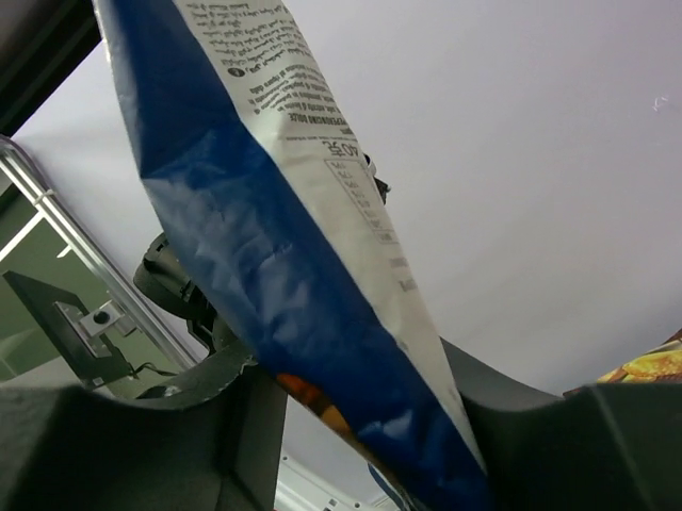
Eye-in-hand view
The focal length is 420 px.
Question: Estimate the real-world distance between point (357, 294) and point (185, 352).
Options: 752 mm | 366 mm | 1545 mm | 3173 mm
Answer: 752 mm

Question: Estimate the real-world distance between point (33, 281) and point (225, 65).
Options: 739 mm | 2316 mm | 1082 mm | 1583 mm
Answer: 739 mm

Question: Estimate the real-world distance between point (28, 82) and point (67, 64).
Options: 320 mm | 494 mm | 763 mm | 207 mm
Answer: 207 mm

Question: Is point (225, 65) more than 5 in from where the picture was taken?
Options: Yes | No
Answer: No

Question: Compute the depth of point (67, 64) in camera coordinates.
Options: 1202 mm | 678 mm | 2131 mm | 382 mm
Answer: 2131 mm

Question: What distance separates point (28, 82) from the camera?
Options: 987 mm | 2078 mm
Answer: 2078 mm

